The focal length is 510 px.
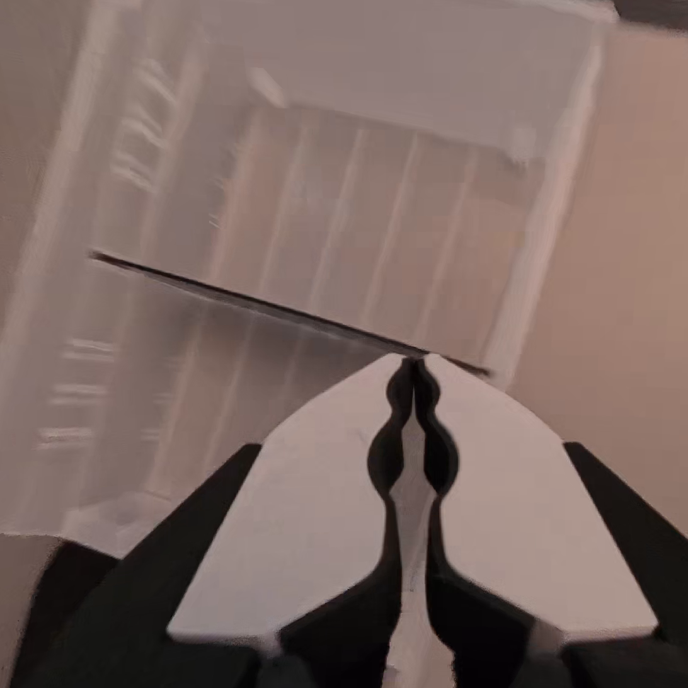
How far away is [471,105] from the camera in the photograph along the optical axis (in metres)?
0.269

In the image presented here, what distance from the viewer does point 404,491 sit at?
29.0cm

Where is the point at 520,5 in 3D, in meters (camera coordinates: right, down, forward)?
(0.071, -0.130, 0.202)

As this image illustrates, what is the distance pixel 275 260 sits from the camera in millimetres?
329

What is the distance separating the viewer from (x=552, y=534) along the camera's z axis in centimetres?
7.1

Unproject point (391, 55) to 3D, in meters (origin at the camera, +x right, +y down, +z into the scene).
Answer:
(0.027, -0.139, 0.262)

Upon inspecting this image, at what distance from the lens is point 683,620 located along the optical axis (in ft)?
0.184

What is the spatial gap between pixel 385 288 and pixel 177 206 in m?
0.124

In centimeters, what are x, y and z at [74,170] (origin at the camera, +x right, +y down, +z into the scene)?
(-11.3, -7.3, 25.3)

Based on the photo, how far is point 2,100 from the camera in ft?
1.307

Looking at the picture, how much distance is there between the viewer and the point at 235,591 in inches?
2.75

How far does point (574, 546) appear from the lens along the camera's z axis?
0.069 metres

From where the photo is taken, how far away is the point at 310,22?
0.265 metres
